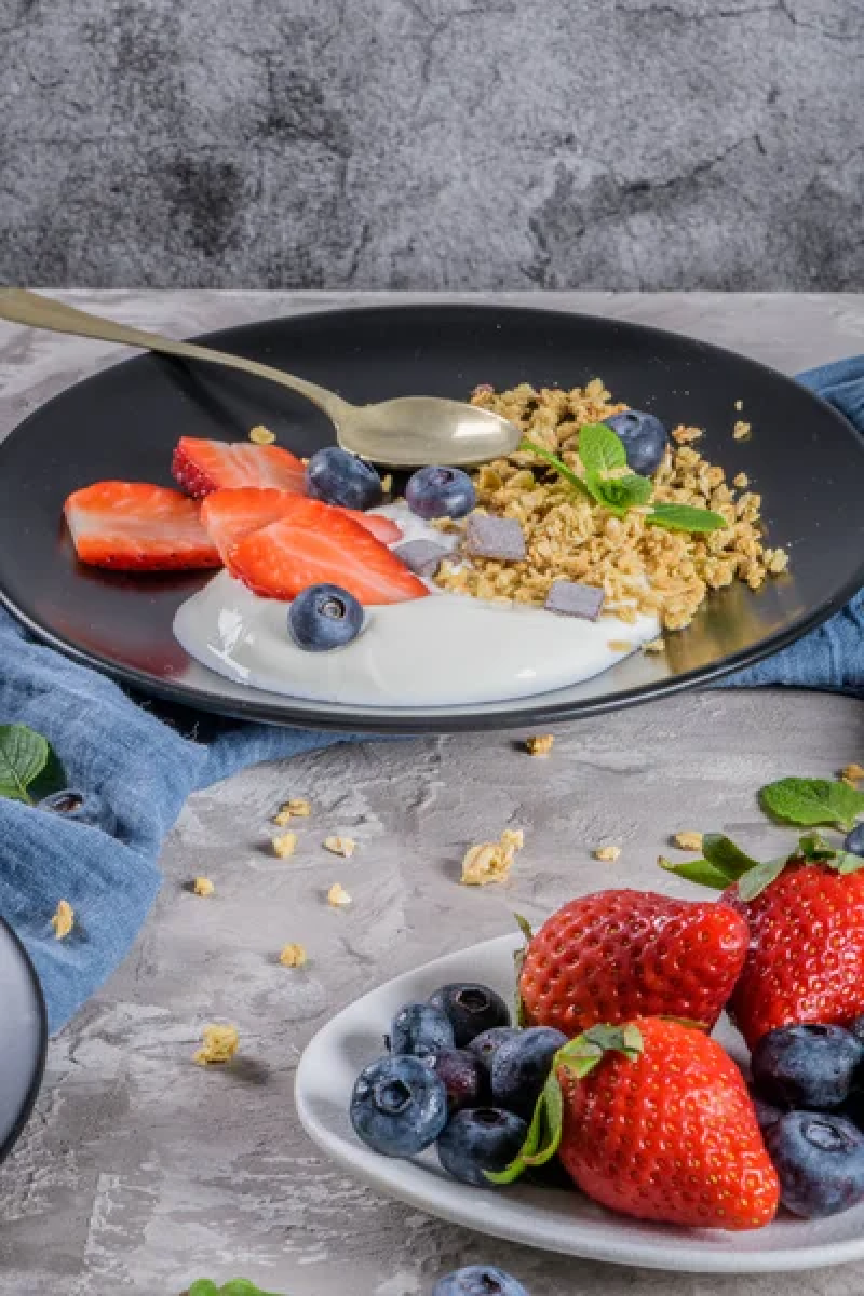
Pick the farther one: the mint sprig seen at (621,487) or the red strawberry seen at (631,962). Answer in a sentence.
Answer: That's the mint sprig.
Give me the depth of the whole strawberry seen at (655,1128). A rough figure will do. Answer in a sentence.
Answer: Its depth is about 466 mm.
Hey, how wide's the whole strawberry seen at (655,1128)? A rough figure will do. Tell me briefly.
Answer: The whole strawberry seen at (655,1128): about 31 mm.
